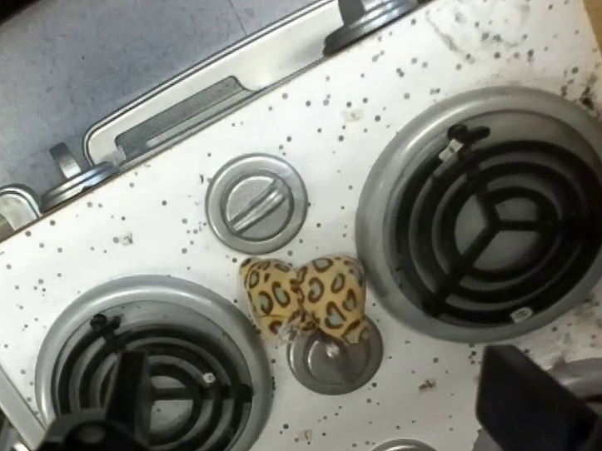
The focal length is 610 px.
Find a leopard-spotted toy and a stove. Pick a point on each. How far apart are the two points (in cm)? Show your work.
Leopard-spotted toy: pixel (306, 298), depth ≈ 30.4 cm
Stove: pixel (158, 314), depth ≈ 33.3 cm
Difference across the image ≈ 7.7 cm
Depth difference = 33.3 - 30.4 = 2.9 cm
Straight-line distance = √(difference across the image² + depth difference²) = √(7.7² + 2.9²) = 8.2 cm
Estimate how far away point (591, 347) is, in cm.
34.0
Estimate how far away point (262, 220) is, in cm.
31.4
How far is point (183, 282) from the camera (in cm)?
33.3
